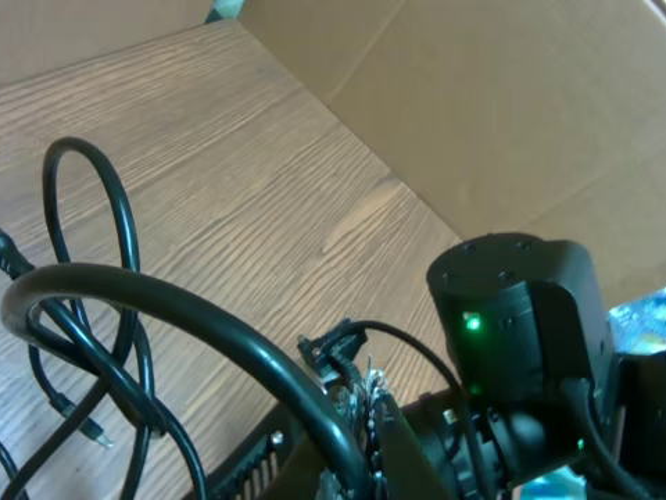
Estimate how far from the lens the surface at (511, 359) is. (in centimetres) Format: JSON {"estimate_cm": 19.0}
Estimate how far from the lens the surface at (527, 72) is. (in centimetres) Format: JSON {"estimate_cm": 60.9}
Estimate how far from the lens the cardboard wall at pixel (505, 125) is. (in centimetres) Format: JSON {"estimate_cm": 66.4}
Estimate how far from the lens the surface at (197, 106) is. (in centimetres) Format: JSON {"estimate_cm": 64.4}
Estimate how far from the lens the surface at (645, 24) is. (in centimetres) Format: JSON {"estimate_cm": 51.6}
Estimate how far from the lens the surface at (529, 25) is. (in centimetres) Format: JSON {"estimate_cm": 57.7}
